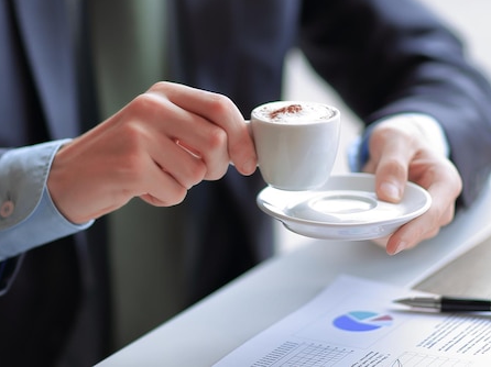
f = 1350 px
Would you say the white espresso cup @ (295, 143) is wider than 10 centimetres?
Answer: No
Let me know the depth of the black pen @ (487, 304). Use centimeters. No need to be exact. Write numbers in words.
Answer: One hundred centimetres
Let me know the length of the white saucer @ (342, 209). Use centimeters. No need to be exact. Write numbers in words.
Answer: Thirteen centimetres
